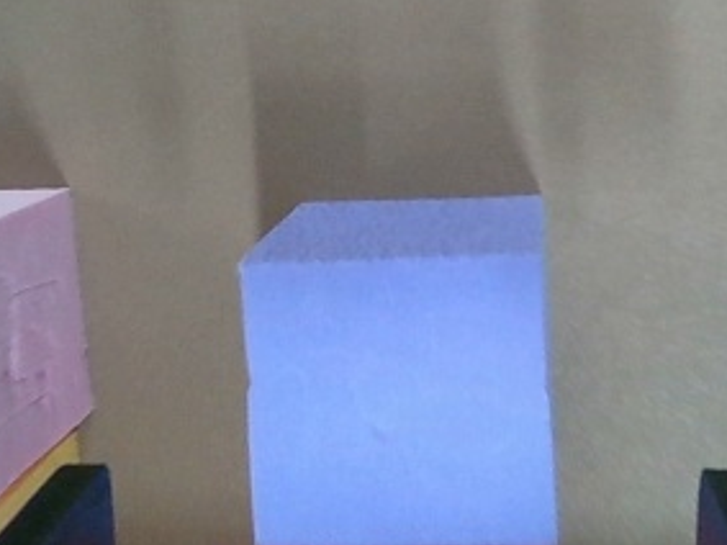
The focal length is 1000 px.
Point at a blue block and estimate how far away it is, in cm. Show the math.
Pixel: (394, 317)
Edge pixels: (251, 383), (547, 371)
Size in the image = sqrt((547 - 251)**2 + (383 - 371)**2) = 296 px
Actual size ~ 5.4 cm
Depth = focal length * actual size / size in the image = 1000 * 5.4 / 296 = 18.2 cm
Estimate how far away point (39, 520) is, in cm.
13.1
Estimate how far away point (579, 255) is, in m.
0.245
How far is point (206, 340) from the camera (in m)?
0.255
